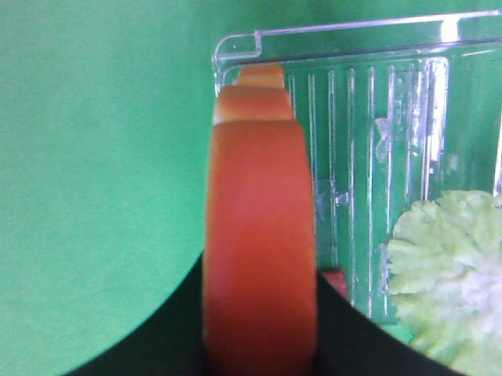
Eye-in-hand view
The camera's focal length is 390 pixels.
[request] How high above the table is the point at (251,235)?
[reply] 16.7 cm
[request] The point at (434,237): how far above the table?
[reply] 2.5 cm
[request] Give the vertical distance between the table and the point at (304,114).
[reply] 0.0 cm
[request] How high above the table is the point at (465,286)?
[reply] 4.3 cm
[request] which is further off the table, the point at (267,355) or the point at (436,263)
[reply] the point at (267,355)
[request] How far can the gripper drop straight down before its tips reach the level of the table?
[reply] 11.7 cm
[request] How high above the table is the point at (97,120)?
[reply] 0.0 cm
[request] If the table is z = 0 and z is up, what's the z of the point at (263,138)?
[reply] 15.8 cm
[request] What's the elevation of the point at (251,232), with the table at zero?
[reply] 16.7 cm
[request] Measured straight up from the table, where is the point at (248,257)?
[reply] 16.8 cm
